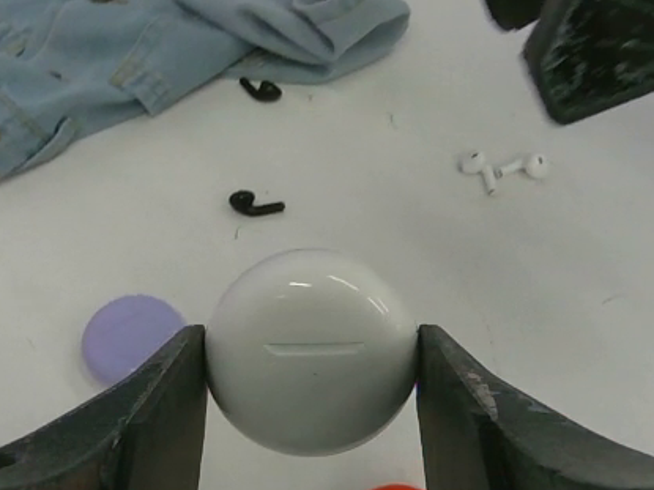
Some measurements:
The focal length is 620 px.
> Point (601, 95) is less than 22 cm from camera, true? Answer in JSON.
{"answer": true}
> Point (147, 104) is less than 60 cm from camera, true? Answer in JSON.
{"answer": true}
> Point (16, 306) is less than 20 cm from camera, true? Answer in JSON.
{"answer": false}
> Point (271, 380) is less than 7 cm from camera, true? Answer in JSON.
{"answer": false}
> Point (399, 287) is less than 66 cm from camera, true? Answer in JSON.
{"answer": true}
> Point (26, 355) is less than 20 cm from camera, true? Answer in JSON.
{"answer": false}
